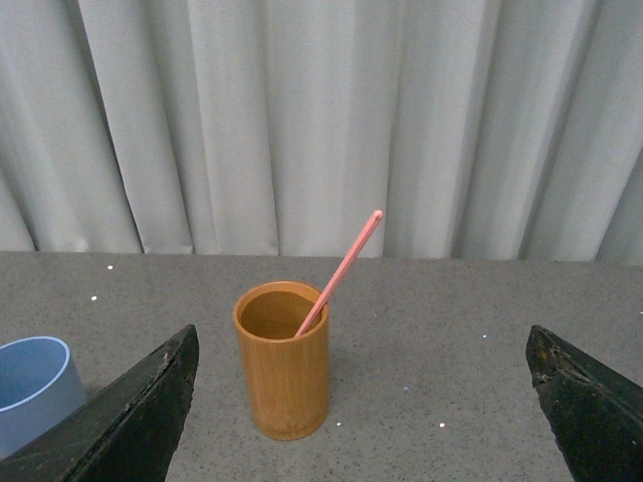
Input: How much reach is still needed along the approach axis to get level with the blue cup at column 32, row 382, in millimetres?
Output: 173 mm.
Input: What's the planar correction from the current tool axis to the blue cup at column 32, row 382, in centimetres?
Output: Left 27.1 cm, down 21.8 cm.
